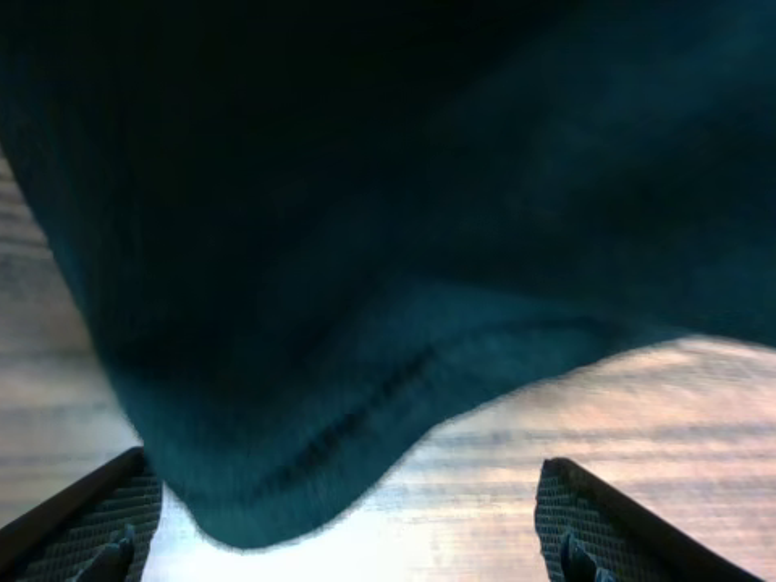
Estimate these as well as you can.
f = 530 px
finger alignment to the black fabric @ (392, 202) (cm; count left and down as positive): [-0.7, -4.9]
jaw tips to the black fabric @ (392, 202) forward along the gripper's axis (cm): 0.9
